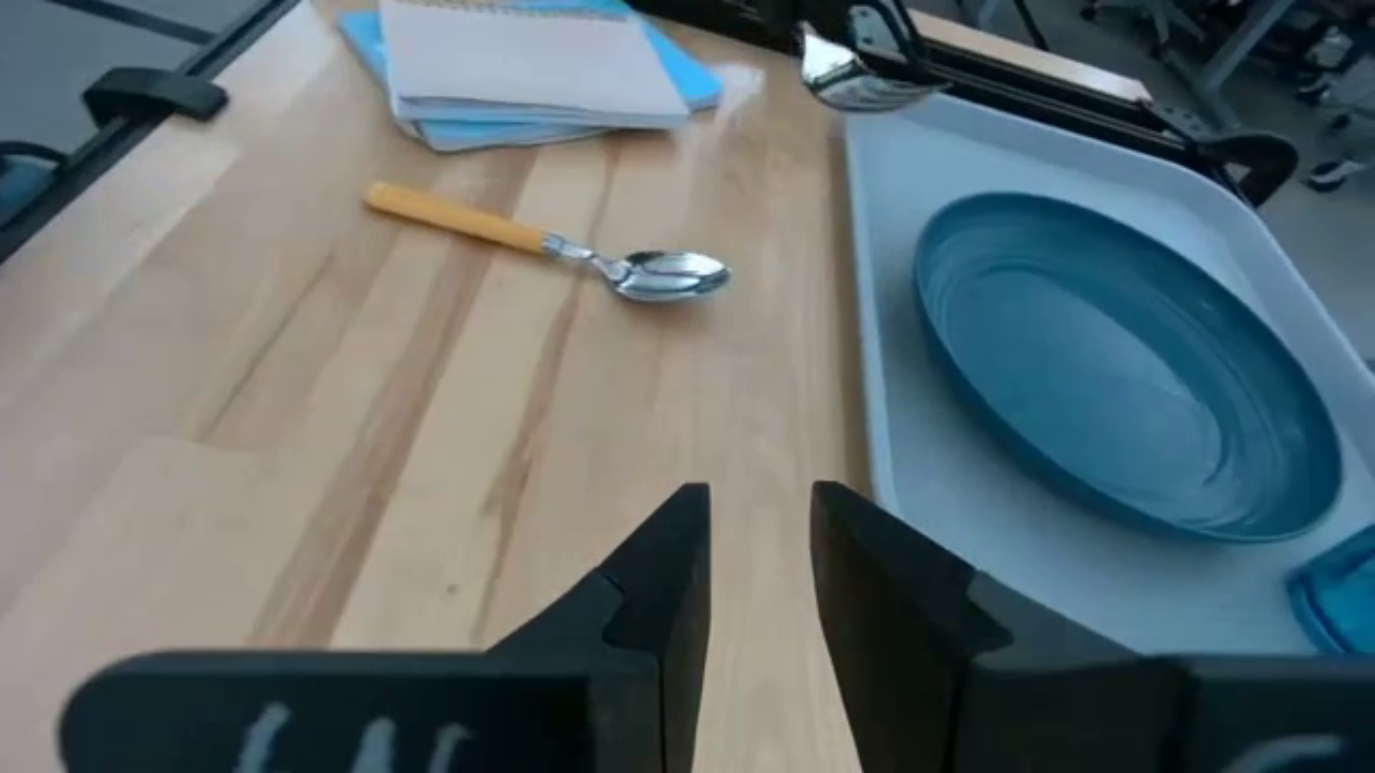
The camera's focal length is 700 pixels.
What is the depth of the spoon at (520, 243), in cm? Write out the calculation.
Actual span: about 16.6 cm
Opposite edges: (392, 214), (719, 288)
Span in pixels = sqrt((719 - 392)^2 + (288 - 214)^2) = 335 px
Distance from the camera = focal length * actual span / span in pixels = 700 * 16.6 / 335 = 34.7 cm
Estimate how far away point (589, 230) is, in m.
0.373
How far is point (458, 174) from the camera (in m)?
0.376
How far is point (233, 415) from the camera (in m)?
0.261
